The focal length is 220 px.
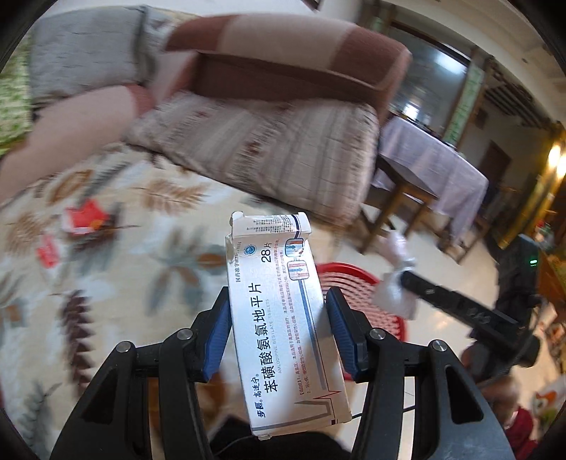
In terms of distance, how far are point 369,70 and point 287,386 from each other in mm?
623

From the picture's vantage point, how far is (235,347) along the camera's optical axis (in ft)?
0.301

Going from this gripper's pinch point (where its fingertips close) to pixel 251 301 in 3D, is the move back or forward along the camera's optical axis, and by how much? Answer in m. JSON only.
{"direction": "back", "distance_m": 0.025}

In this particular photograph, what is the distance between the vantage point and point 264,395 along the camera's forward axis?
0.079 meters

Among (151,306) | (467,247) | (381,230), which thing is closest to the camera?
(151,306)

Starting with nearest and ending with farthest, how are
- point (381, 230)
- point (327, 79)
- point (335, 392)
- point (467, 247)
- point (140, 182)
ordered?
point (335, 392) → point (140, 182) → point (327, 79) → point (381, 230) → point (467, 247)

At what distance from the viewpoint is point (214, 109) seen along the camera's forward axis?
1.995 feet

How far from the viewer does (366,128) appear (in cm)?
43.5

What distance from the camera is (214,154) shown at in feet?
1.660

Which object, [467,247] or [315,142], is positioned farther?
[467,247]

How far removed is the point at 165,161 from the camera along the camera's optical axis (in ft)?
1.630

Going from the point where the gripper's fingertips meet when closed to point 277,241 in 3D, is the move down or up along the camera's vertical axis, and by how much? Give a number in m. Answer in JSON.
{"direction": "up", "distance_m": 0.031}

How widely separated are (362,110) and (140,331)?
62.0 centimetres

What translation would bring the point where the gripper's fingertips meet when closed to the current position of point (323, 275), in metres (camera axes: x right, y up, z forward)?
(0.073, -0.035, 0.241)

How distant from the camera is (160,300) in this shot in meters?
0.242

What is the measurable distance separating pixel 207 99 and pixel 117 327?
2.554ft

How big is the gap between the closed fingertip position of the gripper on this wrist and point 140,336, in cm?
19.7

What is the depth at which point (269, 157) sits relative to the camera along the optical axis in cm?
47.9

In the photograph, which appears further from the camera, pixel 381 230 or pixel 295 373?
pixel 381 230

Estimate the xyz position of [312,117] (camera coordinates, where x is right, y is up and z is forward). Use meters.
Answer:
(0.079, 0.302, 0.495)

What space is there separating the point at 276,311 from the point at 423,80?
3911mm

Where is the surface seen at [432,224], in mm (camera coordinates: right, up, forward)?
(1551, 109, 1860)

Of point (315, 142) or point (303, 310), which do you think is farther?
point (315, 142)

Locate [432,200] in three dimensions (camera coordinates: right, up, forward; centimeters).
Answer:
(77.7, 18.0, 91.6)

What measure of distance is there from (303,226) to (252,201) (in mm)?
351

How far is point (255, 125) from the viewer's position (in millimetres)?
549

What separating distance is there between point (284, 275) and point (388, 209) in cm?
103.2
